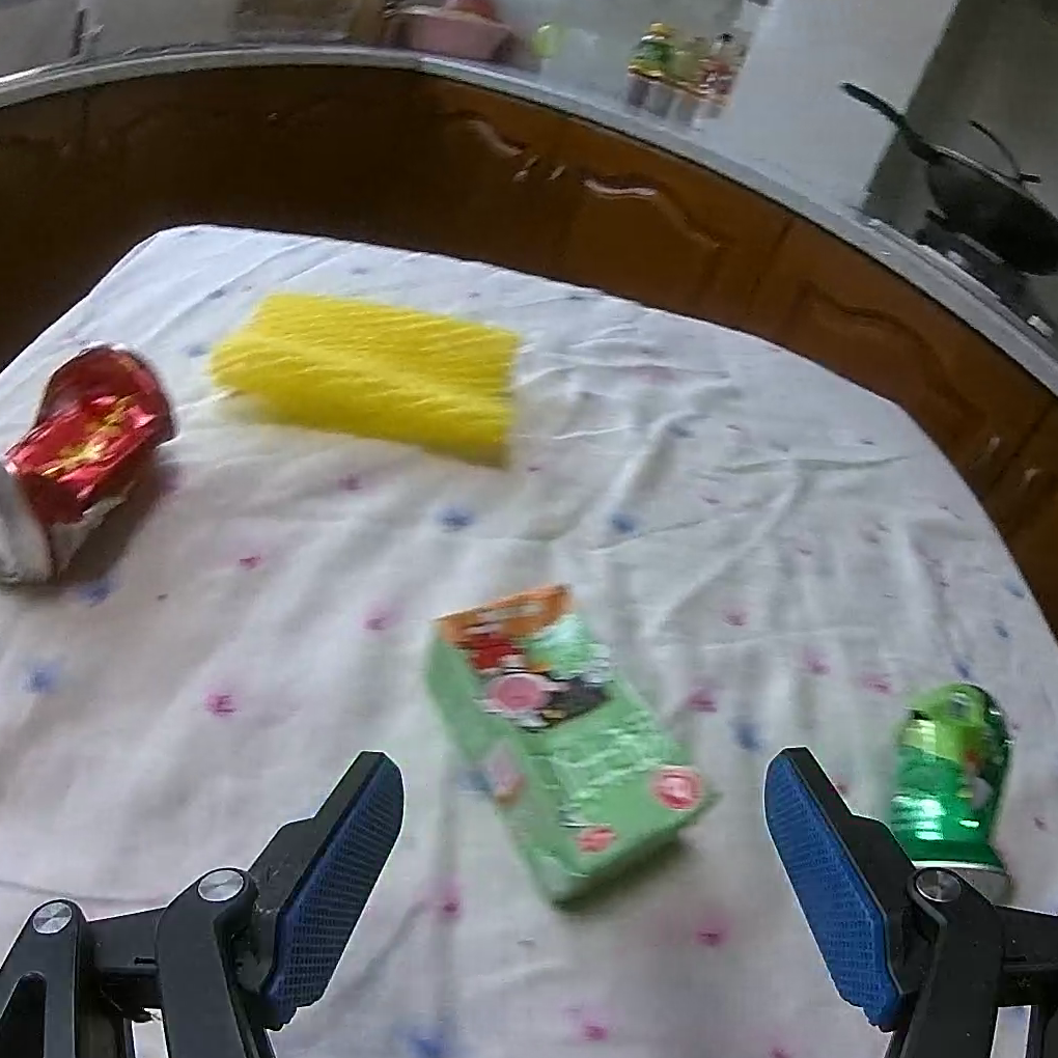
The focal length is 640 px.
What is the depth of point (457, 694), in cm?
18.3
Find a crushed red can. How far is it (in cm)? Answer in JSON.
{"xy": [55, 468], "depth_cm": 16.5}
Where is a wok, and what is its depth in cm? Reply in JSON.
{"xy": [995, 215], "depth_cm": 74.1}
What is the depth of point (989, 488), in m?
0.779
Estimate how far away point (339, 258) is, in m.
0.390
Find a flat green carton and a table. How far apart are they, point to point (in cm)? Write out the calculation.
Flat green carton: pixel (574, 755), depth: about 16.9 cm
Table: pixel (762, 494), depth: about 34.2 cm
Gap in the image plane: about 14.3 cm
Depth gap = 34.2 - 16.9 = 17.3 cm
Straight-line distance = sqrt(gap in the image plane^2 + depth gap^2) = sqrt(14.3^2 + 17.3^2) = 22.4 cm
